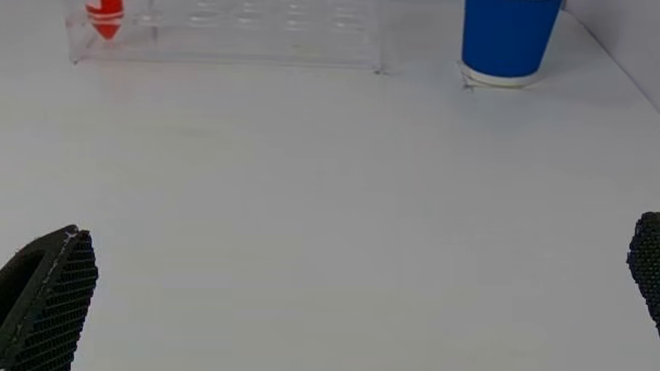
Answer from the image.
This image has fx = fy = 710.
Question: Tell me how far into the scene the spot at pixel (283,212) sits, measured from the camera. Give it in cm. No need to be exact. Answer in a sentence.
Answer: The range from the camera to the spot at pixel (283,212) is 38 cm.

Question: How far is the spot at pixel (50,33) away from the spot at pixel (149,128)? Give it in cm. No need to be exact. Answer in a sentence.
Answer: The straight-line distance between the spot at pixel (50,33) and the spot at pixel (149,128) is 19 cm.

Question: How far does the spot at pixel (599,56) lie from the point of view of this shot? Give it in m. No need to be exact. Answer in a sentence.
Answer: The estimated depth of the spot at pixel (599,56) from the camera is 0.60 m.

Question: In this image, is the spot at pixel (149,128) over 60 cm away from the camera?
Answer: No

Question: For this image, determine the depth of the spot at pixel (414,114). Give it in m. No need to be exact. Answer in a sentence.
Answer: The distance from the camera to the spot at pixel (414,114) is 0.49 m.

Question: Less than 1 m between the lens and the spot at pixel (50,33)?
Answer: Yes

